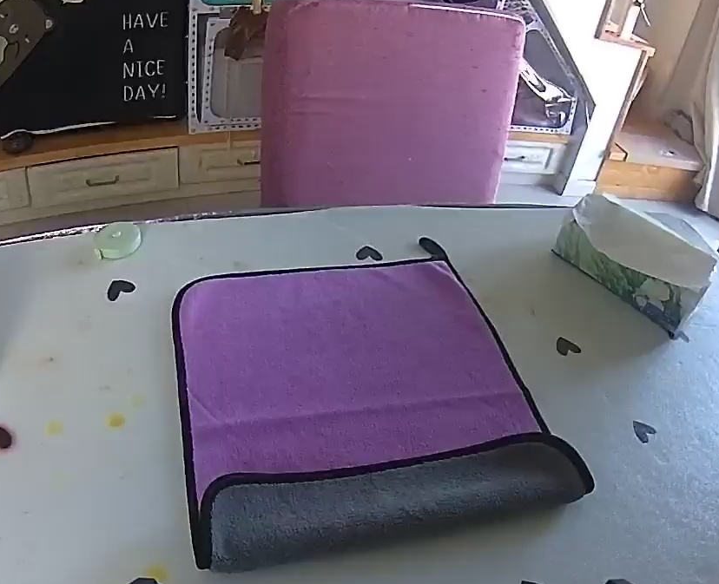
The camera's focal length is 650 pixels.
Find the distance between pixel (604, 158) and pixel (368, 155). (in m) Number only.
1.15
Estimate the camera's range to the pink chair @ (388, 101). (in m) Number only.
1.80
does the camera sit more than 0.4 meters from the purple towel @ (358, 366)
True or false?
true
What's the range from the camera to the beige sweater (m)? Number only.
no beige sweater in this image
tissue pack visible? True or false?
true
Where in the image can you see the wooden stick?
no wooden stick in this image
Is it pixel (574, 52) or pixel (350, 238) that's farther from the camera?
pixel (574, 52)
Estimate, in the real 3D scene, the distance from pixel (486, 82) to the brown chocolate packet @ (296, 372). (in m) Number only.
brown chocolate packet not found
